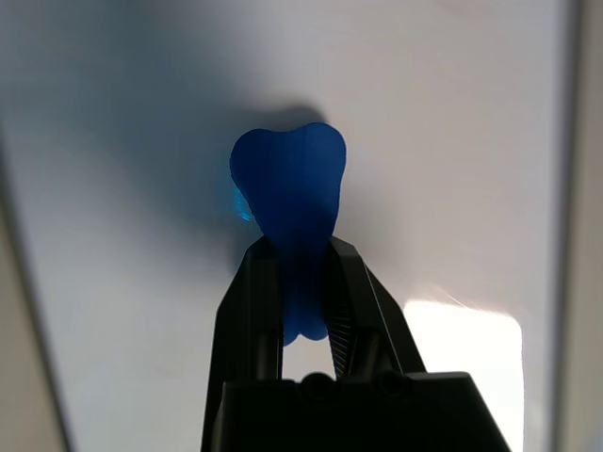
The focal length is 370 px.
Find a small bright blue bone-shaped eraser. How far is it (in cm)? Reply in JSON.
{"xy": [287, 173], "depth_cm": 12.4}
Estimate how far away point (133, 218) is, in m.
0.15
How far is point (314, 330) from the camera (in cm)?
13.7
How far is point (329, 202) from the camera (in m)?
0.13
